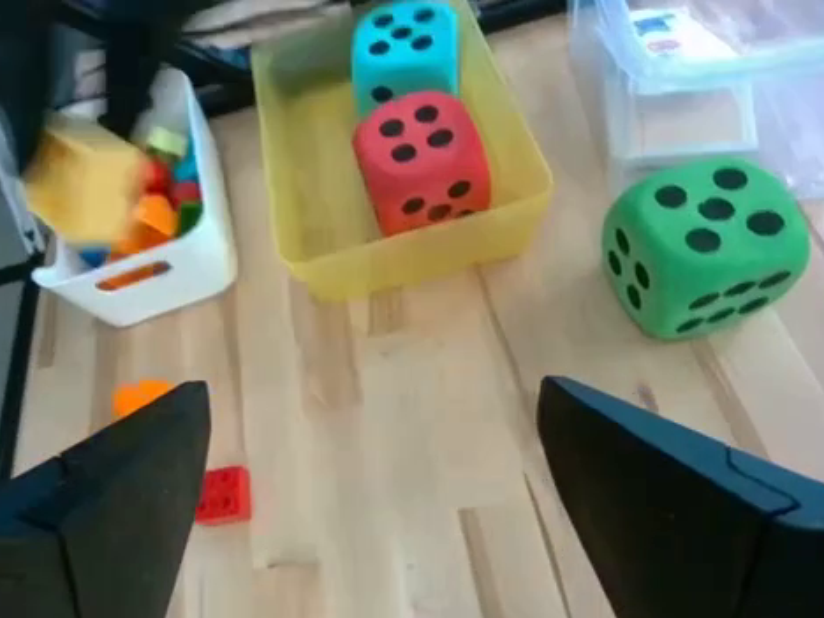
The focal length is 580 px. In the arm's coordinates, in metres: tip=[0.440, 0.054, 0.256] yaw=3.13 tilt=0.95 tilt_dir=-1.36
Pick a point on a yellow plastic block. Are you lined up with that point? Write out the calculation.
Yellow plastic block: pixel (83, 175)
Spot straight below the gripper: (490, 582)
Error right in the picture ≈ -0.091 m
Error up in the picture ≈ 0.086 m
Picture right, in the arm's axes = (cos(yaw), sin(yaw)) = (cos(3.13), sin(3.13)) = (-1.000, 0.012)
Picture up, in the arm's axes = (-sin(yaw), cos(yaw)) = (-0.012, -1.000)
Move = error right × picture right + error up × picture up = -0.091 × (-1.000, 0.012) + 0.086 × (-0.012, -1.000) = (0.090, -0.087) m
New position = tip + move = (0.440, 0.054) + (0.090, -0.087) = (0.530, -0.033) m
Distance to move = √(0.090² + (-0.087)²) = 0.125 m
Lined up (within 0.02 m)? 0.125 ≥ 0.02, so no
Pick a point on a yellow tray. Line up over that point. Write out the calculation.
Yellow tray: pixel (349, 263)
Spot straight below the gripper: (490, 582)
Error right in the picture ≈ -0.062 m
Error up in the picture ≈ 0.189 m
Picture right, in the arm's axes = (cos(yaw), sin(yaw)) = (cos(3.13), sin(3.13)) = (-1.000, 0.012)
Picture up, in the arm's axes = (-sin(yaw), cos(yaw)) = (-0.012, -1.000)
Move = error right × picture right + error up × picture up = -0.062 × (-1.000, 0.012) + 0.189 × (-0.012, -1.000) = (0.060, -0.190) m
New position = tip + move = (0.440, 0.054) + (0.060, -0.190) = (0.500, -0.136) m
Distance to move = √(0.060² + (-0.190)²) = 0.199 m
Lined up before moving (within 0.02 m)? 0.199 ≥ 0.02, so no
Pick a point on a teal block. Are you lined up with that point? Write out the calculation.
Teal block: pixel (404, 41)
Spot straight below the gripper: (490, 582)
Error right in the picture ≈ -0.007 m
Error up in the picture ≈ 0.365 m
Picture right, in the arm's axes = (cos(yaw), sin(yaw)) = (cos(3.13), sin(3.13)) = (-1.000, 0.012)
Picture up, in the arm's axes = (-sin(yaw), cos(yaw)) = (-0.012, -1.000)
Move = error right × picture right + error up × picture up = -0.007 × (-1.000, 0.012) + 0.365 × (-0.012, -1.000) = (0.003, -0.365) m
New position = tip + move = (0.440, 0.054) + (0.003, -0.365) = (0.443, -0.311) m
Distance to move = √(0.003² + (-0.365)²) = 0.365 m
Lined up (within 0.02 m)? 0.365 ≥ 0.02, so no
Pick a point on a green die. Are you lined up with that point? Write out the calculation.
Green die: pixel (706, 235)
Spot straight below the gripper: (490, 582)
Error right in the picture ≈ 0.140 m
Error up in the picture ≈ 0.155 m
Picture right, in the arm's axes = (cos(yaw), sin(yaw)) = (cos(3.13), sin(3.13)) = (-1.000, 0.012)
Picture up, in the arm's axes = (-sin(yaw), cos(yaw)) = (-0.012, -1.000)
Move = error right × picture right + error up × picture up = 0.140 × (-1.000, 0.012) + 0.155 × (-0.012, -1.000) = (-0.142, -0.153) m
New position = tip + move = (0.440, 0.054) + (-0.142, -0.153) = (0.298, -0.099) m
Distance to move = √((-0.142)² + (-0.153)²) = 0.209 m
Lined up (within 0.02 m)? 0.209 ≥ 0.02, so no
